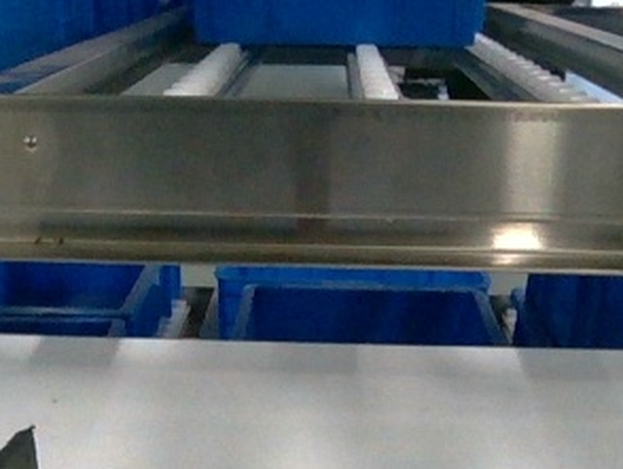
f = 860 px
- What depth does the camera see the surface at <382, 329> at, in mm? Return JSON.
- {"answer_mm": 1240}
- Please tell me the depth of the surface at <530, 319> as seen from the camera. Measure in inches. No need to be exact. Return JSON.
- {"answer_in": 42}
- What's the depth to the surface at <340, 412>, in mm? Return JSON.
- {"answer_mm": 509}
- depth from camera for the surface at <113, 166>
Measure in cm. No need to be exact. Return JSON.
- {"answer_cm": 48}
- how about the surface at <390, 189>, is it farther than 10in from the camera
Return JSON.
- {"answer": true}
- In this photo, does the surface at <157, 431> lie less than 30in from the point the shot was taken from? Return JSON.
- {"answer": true}
